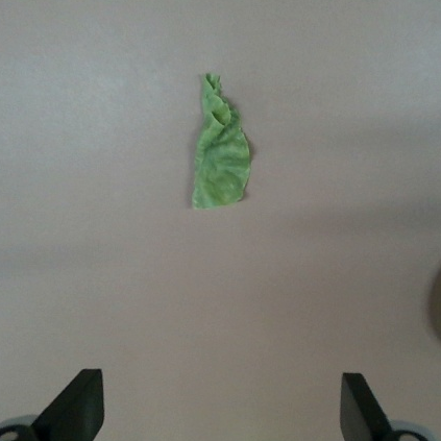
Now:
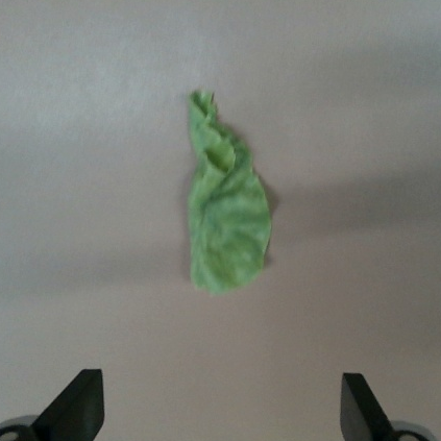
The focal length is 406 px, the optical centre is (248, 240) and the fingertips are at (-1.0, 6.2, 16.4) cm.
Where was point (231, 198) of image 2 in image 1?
[225, 145]
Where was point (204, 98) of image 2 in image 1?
[213, 78]
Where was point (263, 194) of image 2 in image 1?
[246, 145]
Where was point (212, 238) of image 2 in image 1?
[209, 172]
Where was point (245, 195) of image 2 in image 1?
[235, 144]
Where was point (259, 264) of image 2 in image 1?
[240, 193]
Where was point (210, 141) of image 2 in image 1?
[215, 104]
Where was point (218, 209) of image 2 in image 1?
[215, 153]
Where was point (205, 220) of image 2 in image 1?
[206, 160]
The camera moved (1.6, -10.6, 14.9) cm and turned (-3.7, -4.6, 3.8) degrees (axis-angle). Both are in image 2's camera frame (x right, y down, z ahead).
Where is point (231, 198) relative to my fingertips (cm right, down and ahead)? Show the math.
Match in image 1: (225, 145)
Lens distortion: small
Corrected for the turn = (225, 145) rotated by (3.7, 4.6, -3.8) degrees = (250, 118)
Parallax in y = 118 − 198 = -80 px
Pixels from centre = 118 − 240 = -122 px
Depth = (focal length × move down − pixels from centre × move ahead) ÷ parallax = (406 × (-10.6) − (-122) × 14.9) ÷ (-80) = (-4303.6 − (-1817.8)) ÷ (-80) = -2485.8 ÷ (-80) = 31.1 cm
Right of the camera = (x − centre x) × depth ÷ focal length = (231 − 248) × 31.1 ÷ 406 = -1.3 cm
Down from the camera = (y − centre y) × depth ÷ focal length = (198 − 240) × 31.1 ÷ 406 = -3.2 cm
From the fingertips = (right, down, depth) − fingertips = (-1.3, -3.2, 31.1) − (-1.0, 6.2, 16.4) = (-0.3, -9.4, 14.7) cm
Is that point where the fingertips would close? no
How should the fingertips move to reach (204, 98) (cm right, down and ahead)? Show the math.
Match in image 1: (213, 78)
Lens distortion: small
Corrected for the turn = (213, 78) rotated by (3.7, 4.6, -3.8) degrees = (233, 49)
Parallax in y = 49 − 98 = -49 px
Pixels from centre = 49 − 240 = -191 px
Depth = (focal length × move down − pixels from centre × move ahead) ÷ parallax = (406 × (-10.6) − (-191) × 14.9) ÷ (-49) = (-4303.6 − (-2845.9)) ÷ (-49) = -1457.7 ÷ (-49) = 29.7 cm
Right of the camera = (x − centre x) × depth ÷ focal length = (204 − 248) × 29.7 ÷ 406 = -3.2 cm
Down from the camera = (y − centre y) × depth ÷ focal length = (98 − 240) × 29.7 ÷ 406 = -10.4 cm
From the fingertips = (right, down, depth) − fingertips = (-3.2, -10.4, 29.7) − (-1.0, 6.2, 16.4) = (-2.2, -16.6, 13.3) cm
Is that point where the fingertips would close? no
